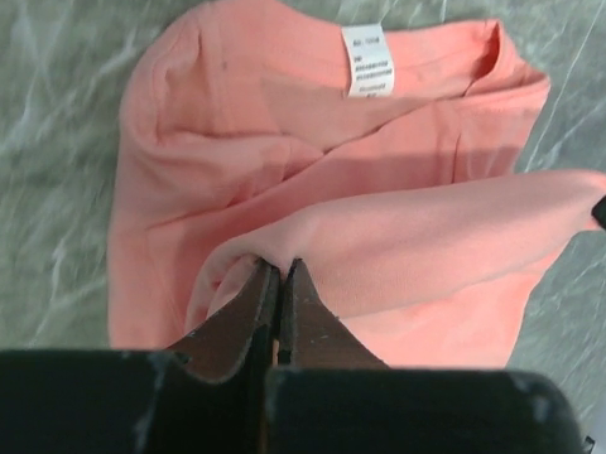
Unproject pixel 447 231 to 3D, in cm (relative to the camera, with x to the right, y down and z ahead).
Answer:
(5.7, 0.2, 19.5)

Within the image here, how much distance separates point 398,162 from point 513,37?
119mm

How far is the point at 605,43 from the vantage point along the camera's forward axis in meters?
0.354

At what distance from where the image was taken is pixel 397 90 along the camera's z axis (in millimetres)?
242

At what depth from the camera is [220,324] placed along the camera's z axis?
93 mm

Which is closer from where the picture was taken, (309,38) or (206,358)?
(206,358)

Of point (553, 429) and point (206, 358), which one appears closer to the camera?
point (553, 429)

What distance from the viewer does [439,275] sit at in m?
0.193

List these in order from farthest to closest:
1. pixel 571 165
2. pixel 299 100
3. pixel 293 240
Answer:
pixel 571 165
pixel 299 100
pixel 293 240

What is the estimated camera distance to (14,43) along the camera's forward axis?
155 mm

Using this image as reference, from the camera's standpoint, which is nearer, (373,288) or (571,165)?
(373,288)

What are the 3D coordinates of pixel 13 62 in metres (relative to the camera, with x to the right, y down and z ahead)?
(-0.094, -0.053, 0.157)

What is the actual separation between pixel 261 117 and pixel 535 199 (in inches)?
5.07

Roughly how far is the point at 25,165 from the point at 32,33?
4.5cm

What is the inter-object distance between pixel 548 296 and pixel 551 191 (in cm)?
27.1

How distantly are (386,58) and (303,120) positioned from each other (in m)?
0.050

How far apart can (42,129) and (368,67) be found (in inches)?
5.40

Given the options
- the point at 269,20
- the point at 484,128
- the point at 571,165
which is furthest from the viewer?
the point at 571,165

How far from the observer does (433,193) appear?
208 millimetres

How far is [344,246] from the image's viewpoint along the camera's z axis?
172 mm

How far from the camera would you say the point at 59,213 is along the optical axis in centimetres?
18.4

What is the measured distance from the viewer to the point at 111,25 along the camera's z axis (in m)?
0.169

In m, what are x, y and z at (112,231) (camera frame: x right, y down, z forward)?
(-0.074, 0.002, 0.193)
